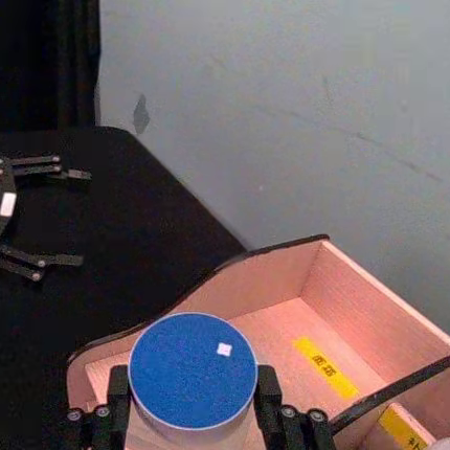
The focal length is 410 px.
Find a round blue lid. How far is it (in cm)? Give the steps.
Location: (193, 365)
Endpoints: (129, 370), (256, 370)
Size in the image = 256 - 129 = 127 px
Real size ≈ 4.6 cm
Distance from the camera = focal length · real size / size in the image = 410 · 4.6 / 127 = 14.9 cm
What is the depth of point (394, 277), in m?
0.34
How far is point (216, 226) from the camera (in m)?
0.55
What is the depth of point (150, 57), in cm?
65.4
